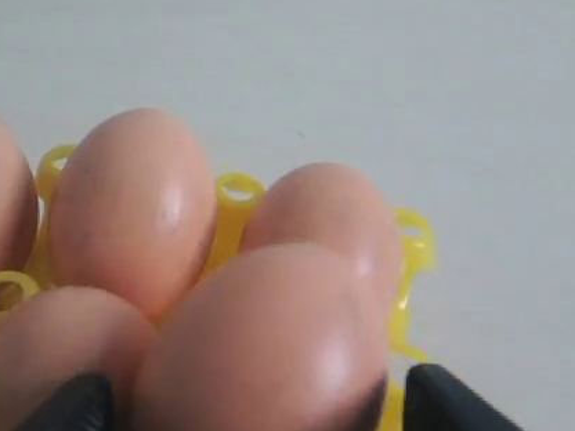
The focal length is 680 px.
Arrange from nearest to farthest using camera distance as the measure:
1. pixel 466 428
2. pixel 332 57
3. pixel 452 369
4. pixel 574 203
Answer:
1. pixel 466 428
2. pixel 452 369
3. pixel 574 203
4. pixel 332 57

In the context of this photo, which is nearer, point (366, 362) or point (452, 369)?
point (366, 362)

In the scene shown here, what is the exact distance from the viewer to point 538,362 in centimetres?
22.0

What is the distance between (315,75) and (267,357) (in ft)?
0.676

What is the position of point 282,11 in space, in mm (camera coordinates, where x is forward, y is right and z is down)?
(316, -2, -94)

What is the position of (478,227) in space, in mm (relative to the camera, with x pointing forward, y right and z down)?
(250, 69, 4)

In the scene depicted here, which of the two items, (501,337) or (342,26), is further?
(342,26)

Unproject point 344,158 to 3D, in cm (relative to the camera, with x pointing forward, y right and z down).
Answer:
(26.3, 2.2, -2.2)

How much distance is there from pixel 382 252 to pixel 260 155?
111mm

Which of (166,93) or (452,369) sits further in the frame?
(166,93)

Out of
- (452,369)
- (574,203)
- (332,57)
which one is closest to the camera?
(452,369)

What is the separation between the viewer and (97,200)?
0.501ft

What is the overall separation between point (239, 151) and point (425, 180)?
7.1cm

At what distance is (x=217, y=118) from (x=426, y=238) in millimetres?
110

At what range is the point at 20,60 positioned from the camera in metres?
0.275

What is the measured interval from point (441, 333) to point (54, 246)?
12.5cm

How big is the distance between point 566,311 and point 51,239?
0.168 meters

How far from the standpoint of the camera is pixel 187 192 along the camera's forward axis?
16.1 cm

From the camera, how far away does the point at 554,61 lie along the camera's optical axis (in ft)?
1.038

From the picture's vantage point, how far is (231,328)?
106 mm

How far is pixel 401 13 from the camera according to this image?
326 mm

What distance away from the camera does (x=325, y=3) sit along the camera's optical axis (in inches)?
12.74

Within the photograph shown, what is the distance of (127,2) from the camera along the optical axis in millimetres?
307
